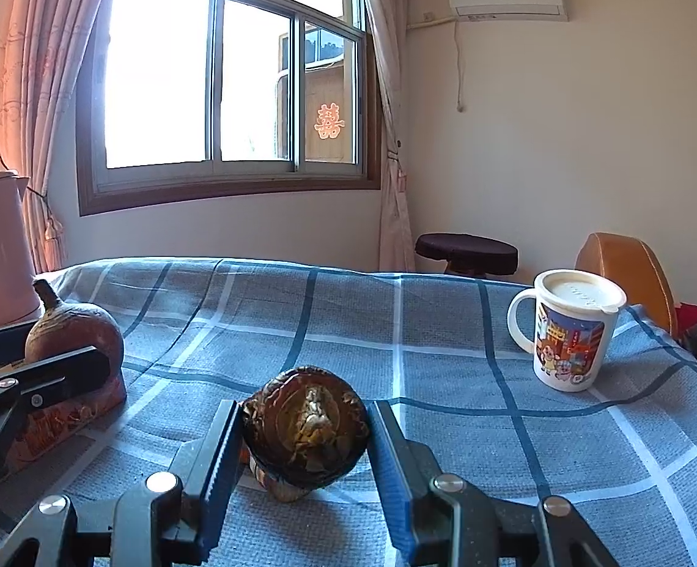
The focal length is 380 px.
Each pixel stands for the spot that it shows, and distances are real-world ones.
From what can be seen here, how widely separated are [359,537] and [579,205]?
2366 mm

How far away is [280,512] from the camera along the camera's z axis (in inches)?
7.09

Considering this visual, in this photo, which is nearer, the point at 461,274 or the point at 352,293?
the point at 352,293

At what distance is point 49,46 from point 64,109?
0.229 metres

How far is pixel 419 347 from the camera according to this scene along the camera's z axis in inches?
15.32

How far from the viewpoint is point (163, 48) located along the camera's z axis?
1.175 m

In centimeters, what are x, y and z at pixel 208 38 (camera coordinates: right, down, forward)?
(-56.8, -109.7, 131.5)

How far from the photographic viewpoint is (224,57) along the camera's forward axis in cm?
142.5

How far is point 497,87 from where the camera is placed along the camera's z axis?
206.9 cm

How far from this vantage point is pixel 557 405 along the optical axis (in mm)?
294

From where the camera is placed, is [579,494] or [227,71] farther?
[227,71]

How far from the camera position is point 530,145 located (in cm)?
205.4

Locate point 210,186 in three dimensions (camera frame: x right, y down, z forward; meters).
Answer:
(-0.548, -0.404, 1.417)

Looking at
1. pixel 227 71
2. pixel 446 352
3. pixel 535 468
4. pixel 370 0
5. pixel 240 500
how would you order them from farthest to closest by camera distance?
pixel 370 0 → pixel 227 71 → pixel 446 352 → pixel 535 468 → pixel 240 500

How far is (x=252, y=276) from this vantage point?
1.501ft

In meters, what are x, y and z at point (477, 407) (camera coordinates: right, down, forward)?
(0.111, 0.101, 0.292)

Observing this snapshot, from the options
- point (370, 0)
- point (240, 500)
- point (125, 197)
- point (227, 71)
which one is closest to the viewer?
point (240, 500)

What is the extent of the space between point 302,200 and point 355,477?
1.770m

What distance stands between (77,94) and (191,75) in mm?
552

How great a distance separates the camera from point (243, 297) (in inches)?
17.23

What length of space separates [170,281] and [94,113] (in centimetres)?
99.3

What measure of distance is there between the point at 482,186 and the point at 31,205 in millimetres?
2383

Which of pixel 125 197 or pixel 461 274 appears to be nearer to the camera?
pixel 125 197
